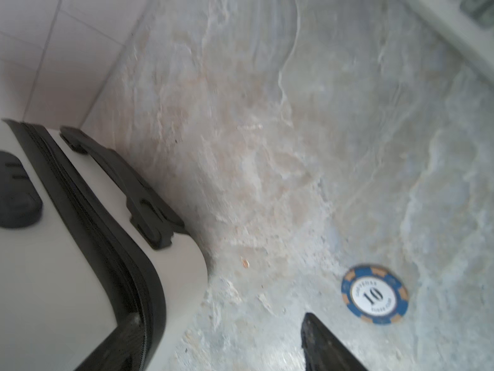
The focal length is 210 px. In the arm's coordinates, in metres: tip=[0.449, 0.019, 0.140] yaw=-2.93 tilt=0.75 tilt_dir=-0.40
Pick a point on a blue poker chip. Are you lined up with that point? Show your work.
Blue poker chip: at (375, 295)
Going straight down, the gripper lands at: (295, 254)
Error right in the image ≈ 0.058 m
Error up in the image ≈ -0.019 m
Image right, in the arm's axes = (cos(yaw), sin(yaw)) = (cos(-2.93), sin(-2.93)) = (-0.978, -0.210)
Image up, in the arm's axes = (-sin(yaw), cos(yaw)) = (0.210, -0.978)
Move = error right × image right + error up × image up = 0.058 × (-0.978, -0.210) + (-0.019) × (0.210, -0.978) = (-0.061, 0.006) m
Target = tip + move = (0.449, 0.019) + (-0.061, 0.006) = (0.388, 0.025) m
Length of the move = √((-0.061)² + 0.006²) = 0.061 m
Lined up (within 0.02 m)? 0.061 ≥ 0.02, so no
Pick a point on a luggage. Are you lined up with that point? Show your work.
Luggage: at (66, 266)
Going straight down, the gripper lands at: (295, 254)
Error right in the image ≈ -0.114 m
Error up in the image ≈ 0.006 m (as if seen from straight overhead; perspective puts the point's pixel below the landing spot)
Image right, in the arm's axes = (cos(yaw), sin(yaw)) = (cos(-2.93), sin(-2.93)) = (-0.978, -0.210)
Image up, in the arm's axes = (-sin(yaw), cos(yaw)) = (0.210, -0.978)
Move = error right × image right + error up × image up = -0.114 × (-0.978, -0.210) + 0.006 × (0.210, -0.978) = (0.113, 0.018) m
Target = tip + move = (0.449, 0.019) + (0.113, 0.018) = (0.562, 0.037) m
Length of the move = √(0.113² + 0.018²) = 0.114 m
Lined up (within 0.02 m)? 0.114 ≥ 0.02, so no
